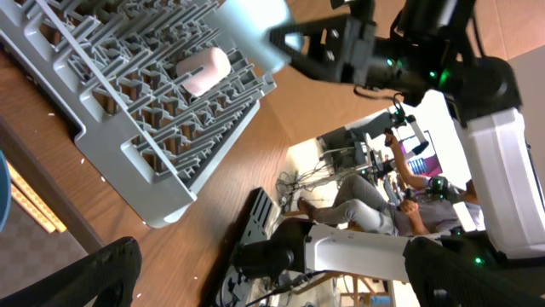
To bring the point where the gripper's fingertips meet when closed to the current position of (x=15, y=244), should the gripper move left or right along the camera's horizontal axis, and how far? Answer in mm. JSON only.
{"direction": "left", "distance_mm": 253}

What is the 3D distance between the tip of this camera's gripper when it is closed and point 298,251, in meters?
0.375

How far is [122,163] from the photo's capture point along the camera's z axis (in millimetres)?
352

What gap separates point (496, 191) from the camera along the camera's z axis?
338 millimetres

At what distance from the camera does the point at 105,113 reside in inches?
13.01

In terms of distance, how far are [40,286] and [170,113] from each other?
1.586 feet

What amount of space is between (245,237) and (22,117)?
1.269 ft

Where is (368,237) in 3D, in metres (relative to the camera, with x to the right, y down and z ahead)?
(0.149, 0.132, 0.438)

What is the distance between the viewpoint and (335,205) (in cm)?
216.9

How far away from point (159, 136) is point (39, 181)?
0.472 ft

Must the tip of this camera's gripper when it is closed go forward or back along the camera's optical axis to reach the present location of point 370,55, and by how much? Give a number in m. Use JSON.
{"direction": "forward", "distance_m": 0.187}

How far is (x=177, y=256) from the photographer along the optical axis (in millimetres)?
428

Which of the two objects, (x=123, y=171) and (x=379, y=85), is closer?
(x=379, y=85)

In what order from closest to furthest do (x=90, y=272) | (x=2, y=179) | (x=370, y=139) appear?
(x=90, y=272) < (x=2, y=179) < (x=370, y=139)

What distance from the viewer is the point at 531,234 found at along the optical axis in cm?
33.7

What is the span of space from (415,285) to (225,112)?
581mm

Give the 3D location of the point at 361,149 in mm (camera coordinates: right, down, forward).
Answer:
(1013, -50, 3226)

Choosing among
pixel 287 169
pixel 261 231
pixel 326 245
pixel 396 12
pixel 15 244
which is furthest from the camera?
pixel 287 169

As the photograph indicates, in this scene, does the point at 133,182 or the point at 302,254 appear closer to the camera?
the point at 133,182

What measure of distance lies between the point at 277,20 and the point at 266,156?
1.794 feet

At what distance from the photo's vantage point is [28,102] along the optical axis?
1.054ft

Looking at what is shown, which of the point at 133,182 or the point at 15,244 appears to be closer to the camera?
the point at 15,244

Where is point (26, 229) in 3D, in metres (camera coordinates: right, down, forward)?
(-0.254, 0.078, 0.280)

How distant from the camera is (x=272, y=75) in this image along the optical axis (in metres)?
0.885

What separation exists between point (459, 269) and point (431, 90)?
312mm

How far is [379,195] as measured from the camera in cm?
209.5

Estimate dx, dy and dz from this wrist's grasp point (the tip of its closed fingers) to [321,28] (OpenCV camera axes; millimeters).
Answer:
(45, -152, 166)
